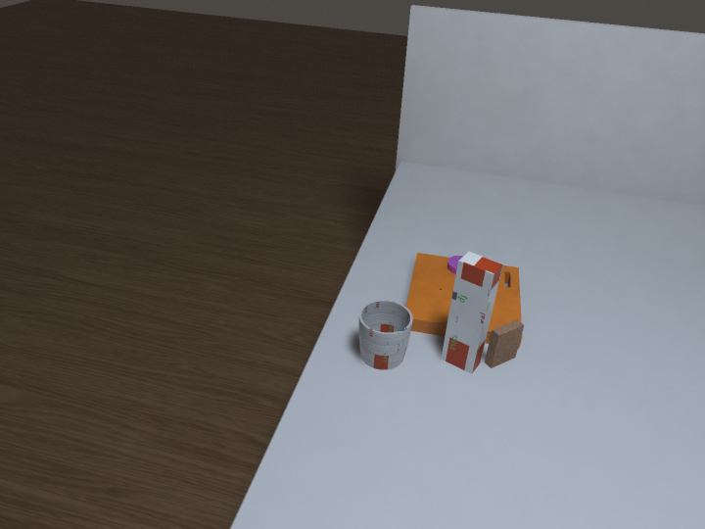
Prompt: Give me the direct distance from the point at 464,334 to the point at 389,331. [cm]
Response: 12.8 centimeters

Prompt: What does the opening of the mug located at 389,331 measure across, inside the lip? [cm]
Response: 7.4 centimeters

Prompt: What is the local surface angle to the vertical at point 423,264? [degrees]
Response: 90°

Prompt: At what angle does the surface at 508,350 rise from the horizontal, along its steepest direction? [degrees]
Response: 90°

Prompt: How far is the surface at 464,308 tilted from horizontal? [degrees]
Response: 90°

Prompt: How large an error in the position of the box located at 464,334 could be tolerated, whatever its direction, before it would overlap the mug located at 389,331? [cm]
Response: 5.2 centimeters

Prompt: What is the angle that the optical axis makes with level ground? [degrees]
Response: 34°

